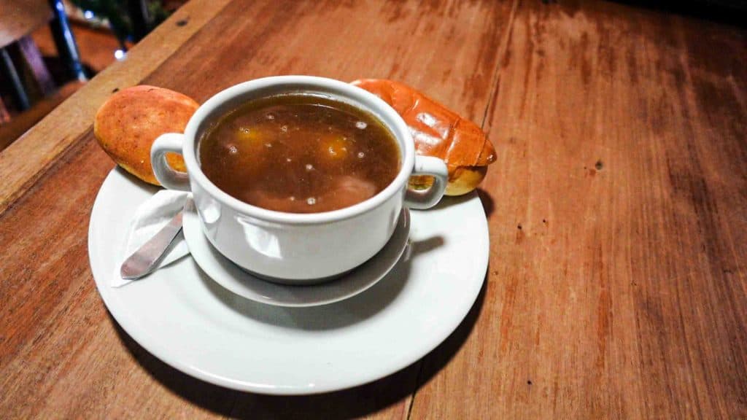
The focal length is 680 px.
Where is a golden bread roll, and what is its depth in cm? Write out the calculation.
Location: (438, 133)
Endpoints: (364, 79), (484, 177)
Span in pixels = sqrt((484 - 364)^2 + (177 - 79)^2) = 155 px
Actual span: about 9.9 cm
Depth = focal length * actual span / span in pixels = 680 * 9.9 / 155 = 43.4 cm
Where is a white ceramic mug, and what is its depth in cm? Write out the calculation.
Location: (284, 230)
Endpoints: (157, 176), (435, 203)
Span in pixels = sqrt((435 - 157)^2 + (203 - 176)^2) = 279 px
Actual span: about 13.5 cm
Depth = focal length * actual span / span in pixels = 680 * 13.5 / 279 = 32.9 cm
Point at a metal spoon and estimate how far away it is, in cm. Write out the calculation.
Location: (151, 251)
Endpoints: (125, 278), (181, 211)
Span in pixels = sqrt((181 - 125)^2 + (278 - 211)^2) = 87 px
Actual span: about 4.6 cm
Depth = focal length * actual span / span in pixels = 680 * 4.6 / 87 = 36.0 cm
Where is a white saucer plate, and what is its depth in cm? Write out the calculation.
Location: (294, 333)
Endpoints: (109, 306), (473, 300)
Span in pixels = sqrt((473 - 109)^2 + (306 - 300)^2) = 364 px
Actual span: about 18.4 cm
Depth = focal length * actual span / span in pixels = 680 * 18.4 / 364 = 34.4 cm
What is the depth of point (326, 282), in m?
0.347
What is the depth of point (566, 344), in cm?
38.2
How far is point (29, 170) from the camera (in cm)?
43.1
